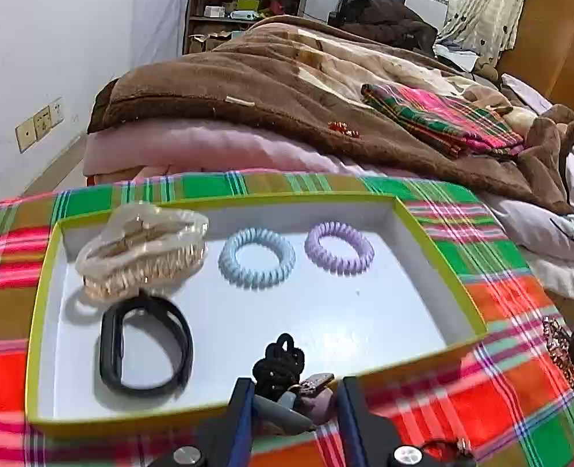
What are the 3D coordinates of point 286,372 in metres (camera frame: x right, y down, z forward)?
(0.000, 0.048, 0.116)

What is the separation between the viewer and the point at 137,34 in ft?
4.71

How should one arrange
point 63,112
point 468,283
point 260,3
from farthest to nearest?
point 260,3
point 63,112
point 468,283

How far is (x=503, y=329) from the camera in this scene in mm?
252

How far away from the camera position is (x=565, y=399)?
7.96 inches

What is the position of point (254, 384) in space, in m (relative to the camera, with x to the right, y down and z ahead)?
(-0.012, 0.052, 0.115)

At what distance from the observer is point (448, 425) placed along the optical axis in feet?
0.60

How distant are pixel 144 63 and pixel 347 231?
178.4cm

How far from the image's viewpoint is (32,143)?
930 millimetres

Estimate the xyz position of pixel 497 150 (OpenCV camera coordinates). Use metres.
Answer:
(0.485, -0.215, 0.711)

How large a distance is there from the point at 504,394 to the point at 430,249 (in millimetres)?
127

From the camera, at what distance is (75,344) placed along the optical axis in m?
0.18

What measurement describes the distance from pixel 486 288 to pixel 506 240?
10.9 centimetres

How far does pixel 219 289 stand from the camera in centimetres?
23.6

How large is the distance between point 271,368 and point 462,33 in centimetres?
279.3

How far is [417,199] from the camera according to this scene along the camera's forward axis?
37.3 centimetres

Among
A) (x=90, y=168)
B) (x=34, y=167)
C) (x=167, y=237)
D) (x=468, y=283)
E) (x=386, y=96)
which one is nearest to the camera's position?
(x=167, y=237)

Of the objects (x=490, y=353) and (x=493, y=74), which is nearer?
(x=490, y=353)

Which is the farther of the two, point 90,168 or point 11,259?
point 90,168

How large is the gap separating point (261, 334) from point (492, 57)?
2.79 meters

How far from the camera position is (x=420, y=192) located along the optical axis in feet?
1.26

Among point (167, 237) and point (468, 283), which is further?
point (468, 283)

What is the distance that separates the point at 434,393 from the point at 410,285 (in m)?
0.09
